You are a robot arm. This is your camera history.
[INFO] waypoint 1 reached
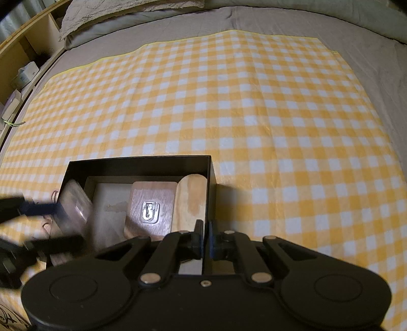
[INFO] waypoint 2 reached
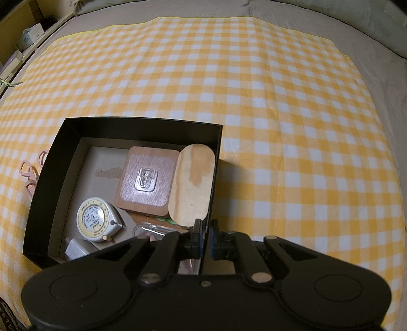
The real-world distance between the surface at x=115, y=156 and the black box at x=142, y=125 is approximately 79 millimeters.
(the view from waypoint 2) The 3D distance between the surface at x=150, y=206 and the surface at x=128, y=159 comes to 66 millimeters.
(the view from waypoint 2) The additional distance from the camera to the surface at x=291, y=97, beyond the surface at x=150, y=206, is 80 millimeters.
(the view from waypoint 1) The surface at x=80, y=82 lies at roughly 420 millimeters from the camera.
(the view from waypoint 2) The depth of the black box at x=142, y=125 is 187 millimeters.
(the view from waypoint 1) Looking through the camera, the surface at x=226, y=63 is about 343 millimeters away.
